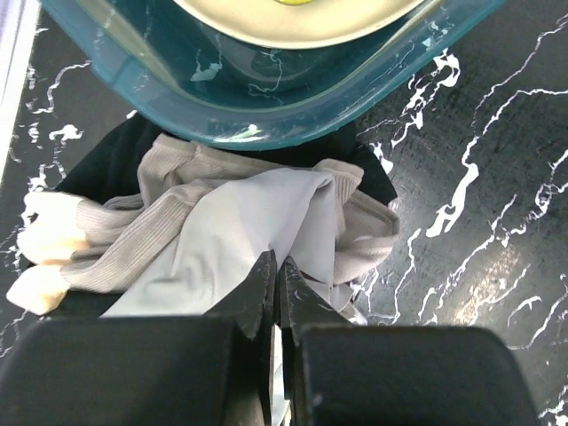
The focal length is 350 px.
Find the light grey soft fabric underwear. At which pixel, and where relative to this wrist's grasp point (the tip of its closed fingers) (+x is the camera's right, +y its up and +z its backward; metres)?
[240, 231], offset (-0.021, 0.011, -0.033)

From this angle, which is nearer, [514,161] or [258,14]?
[258,14]

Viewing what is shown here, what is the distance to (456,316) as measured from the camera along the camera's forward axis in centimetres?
23.9

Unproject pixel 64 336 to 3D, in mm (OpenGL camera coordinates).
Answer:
(-21, -11, -32)

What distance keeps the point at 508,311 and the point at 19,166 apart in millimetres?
358

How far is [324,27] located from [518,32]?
111 millimetres

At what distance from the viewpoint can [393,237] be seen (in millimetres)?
204

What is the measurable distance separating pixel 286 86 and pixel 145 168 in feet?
0.318

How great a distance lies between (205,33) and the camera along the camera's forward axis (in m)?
0.209

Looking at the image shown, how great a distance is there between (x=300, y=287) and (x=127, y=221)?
12.6cm

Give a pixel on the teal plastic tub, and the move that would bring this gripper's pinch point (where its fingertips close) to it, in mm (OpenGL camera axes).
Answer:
[267,133], offset (-5, 54, 6)

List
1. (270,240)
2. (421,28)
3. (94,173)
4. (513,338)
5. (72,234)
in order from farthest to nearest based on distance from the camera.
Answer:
1. (513,338)
2. (94,173)
3. (72,234)
4. (270,240)
5. (421,28)

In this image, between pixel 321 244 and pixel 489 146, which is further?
pixel 489 146

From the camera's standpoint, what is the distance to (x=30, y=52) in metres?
0.227

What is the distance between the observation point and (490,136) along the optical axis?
0.685ft

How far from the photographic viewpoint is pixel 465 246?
22.6cm

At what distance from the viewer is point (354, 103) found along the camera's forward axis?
137 mm

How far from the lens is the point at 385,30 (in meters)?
0.192

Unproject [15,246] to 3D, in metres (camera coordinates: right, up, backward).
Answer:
(-0.205, -0.023, -0.260)

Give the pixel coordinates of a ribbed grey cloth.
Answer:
(116, 234)
